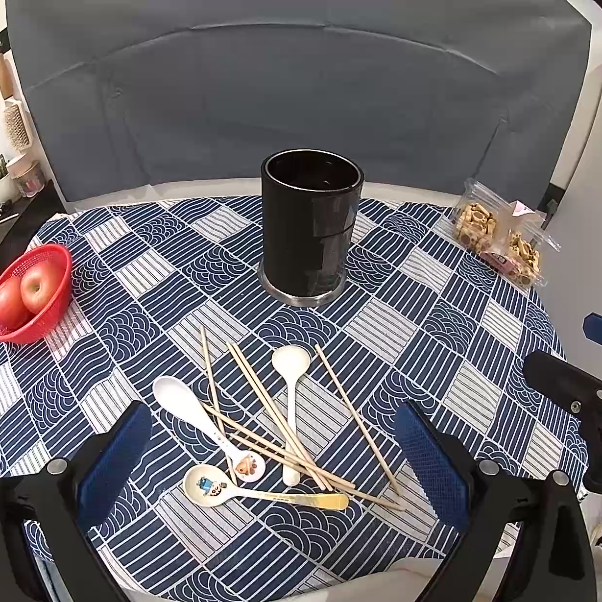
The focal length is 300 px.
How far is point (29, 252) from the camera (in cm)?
37.1
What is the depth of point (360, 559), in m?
0.208
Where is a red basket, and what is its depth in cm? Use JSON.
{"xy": [39, 325], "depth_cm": 31.2}
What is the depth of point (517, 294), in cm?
39.4
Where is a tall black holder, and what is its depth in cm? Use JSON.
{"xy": [298, 195], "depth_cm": 25.8}
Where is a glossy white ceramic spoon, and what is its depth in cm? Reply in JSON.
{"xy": [205, 485], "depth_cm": 25.2}
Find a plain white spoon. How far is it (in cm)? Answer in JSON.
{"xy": [173, 394], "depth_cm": 28.8}
